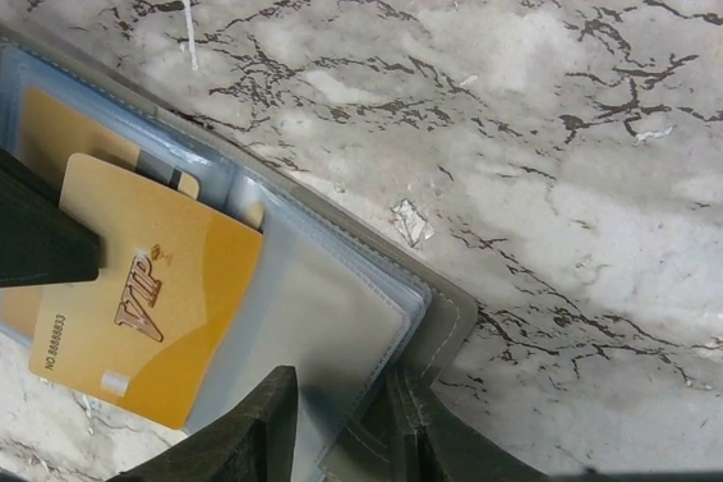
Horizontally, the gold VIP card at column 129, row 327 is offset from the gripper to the left.
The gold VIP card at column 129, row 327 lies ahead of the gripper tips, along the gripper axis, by 2 centimetres.
